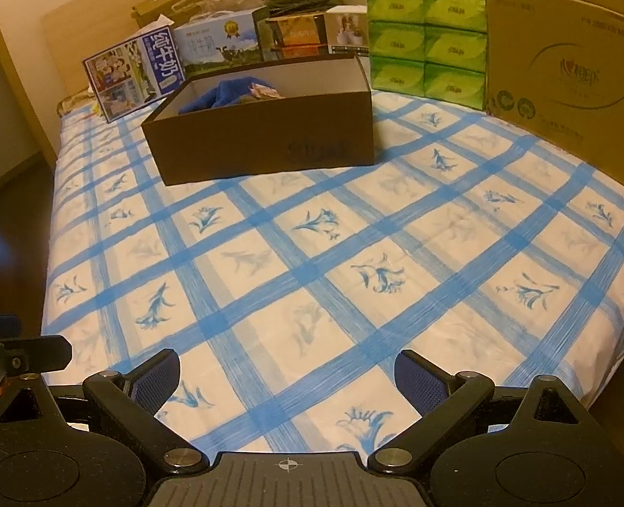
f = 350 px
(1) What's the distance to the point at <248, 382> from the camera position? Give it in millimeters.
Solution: 298 millimetres
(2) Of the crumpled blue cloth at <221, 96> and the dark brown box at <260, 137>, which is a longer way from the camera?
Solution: The crumpled blue cloth
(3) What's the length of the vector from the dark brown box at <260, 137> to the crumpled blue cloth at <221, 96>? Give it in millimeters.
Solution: 189 millimetres
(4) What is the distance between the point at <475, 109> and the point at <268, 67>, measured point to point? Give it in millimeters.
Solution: 424 millimetres
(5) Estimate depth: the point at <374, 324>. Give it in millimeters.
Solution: 327 millimetres
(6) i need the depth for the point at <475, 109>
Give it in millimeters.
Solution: 643 millimetres
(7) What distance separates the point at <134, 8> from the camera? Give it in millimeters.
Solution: 1216 millimetres
